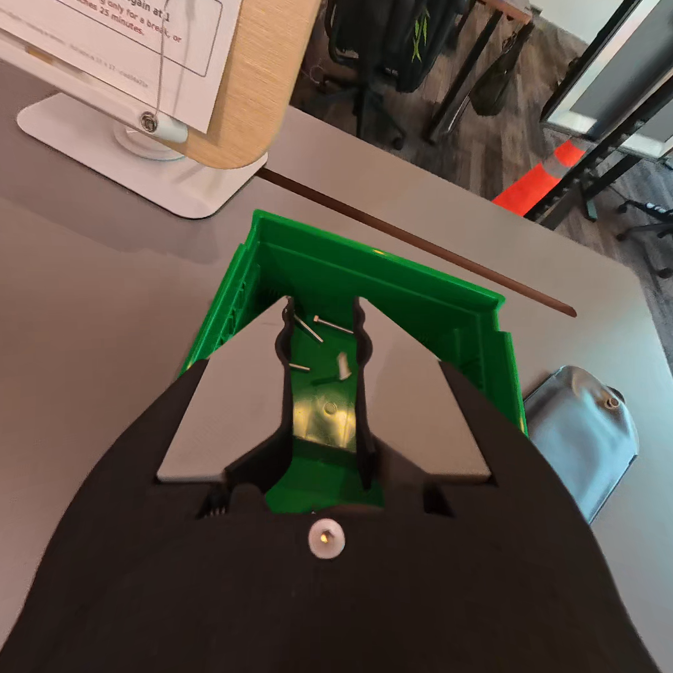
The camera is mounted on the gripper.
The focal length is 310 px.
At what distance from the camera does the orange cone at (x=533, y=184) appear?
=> 1520 mm
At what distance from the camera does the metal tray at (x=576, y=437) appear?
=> 335 mm
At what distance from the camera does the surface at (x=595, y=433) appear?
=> 343 mm
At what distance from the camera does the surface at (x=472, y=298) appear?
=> 260 mm
